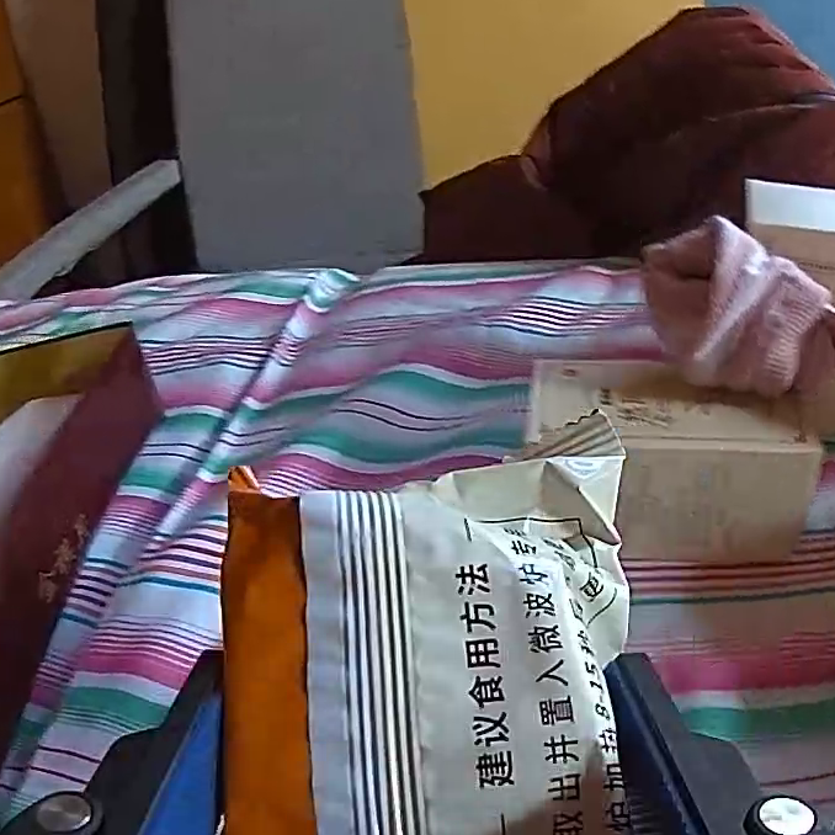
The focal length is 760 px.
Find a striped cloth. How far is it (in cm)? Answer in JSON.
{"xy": [318, 379], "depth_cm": 37.3}
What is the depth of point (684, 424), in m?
0.229
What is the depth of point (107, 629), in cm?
24.1
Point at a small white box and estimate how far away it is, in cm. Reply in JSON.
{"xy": [722, 473], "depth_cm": 22.5}
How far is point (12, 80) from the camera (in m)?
1.216
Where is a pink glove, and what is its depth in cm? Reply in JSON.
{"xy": [735, 313], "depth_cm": 21.6}
